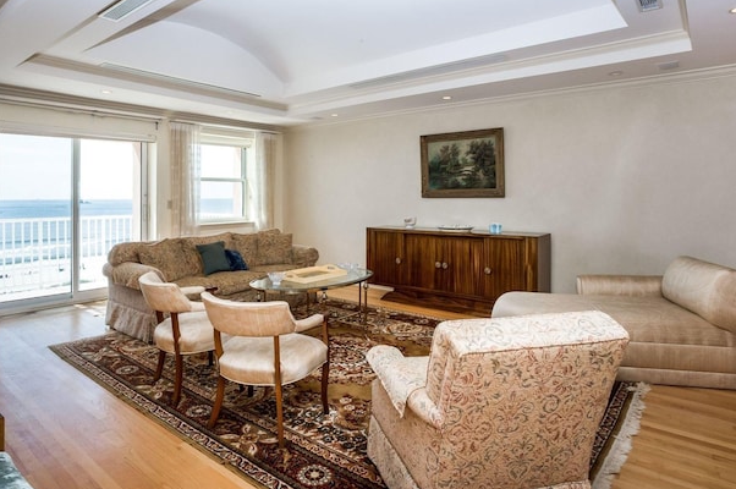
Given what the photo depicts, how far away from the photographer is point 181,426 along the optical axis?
109 inches

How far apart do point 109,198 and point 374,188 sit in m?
3.60

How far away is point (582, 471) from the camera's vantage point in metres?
1.92

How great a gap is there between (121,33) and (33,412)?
344cm

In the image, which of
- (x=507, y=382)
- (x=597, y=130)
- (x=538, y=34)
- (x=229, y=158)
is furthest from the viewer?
(x=229, y=158)

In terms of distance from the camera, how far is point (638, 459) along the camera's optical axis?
2424mm

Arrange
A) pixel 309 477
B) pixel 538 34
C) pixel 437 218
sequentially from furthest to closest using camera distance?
pixel 437 218 → pixel 538 34 → pixel 309 477

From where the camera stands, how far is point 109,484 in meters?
2.19

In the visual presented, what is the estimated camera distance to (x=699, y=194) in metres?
4.39

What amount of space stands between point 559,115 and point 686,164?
134 cm

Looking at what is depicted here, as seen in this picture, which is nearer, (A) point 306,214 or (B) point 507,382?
(B) point 507,382

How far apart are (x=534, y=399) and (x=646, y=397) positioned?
2.04m

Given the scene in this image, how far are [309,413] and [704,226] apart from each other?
13.1ft

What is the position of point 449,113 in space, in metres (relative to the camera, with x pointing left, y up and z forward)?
(-1.04, 1.68, 6.00)

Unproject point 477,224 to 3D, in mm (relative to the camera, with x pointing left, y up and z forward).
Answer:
(-1372, 253, 5858)

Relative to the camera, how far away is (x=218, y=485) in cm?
219

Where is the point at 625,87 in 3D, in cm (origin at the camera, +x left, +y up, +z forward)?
(-259, 158, 473)

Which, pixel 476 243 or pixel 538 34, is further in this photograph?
pixel 476 243

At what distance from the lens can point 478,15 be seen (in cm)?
405

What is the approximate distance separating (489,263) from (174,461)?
383cm

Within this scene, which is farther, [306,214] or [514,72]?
[306,214]

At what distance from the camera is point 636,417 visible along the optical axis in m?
2.87

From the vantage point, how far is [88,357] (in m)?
3.91
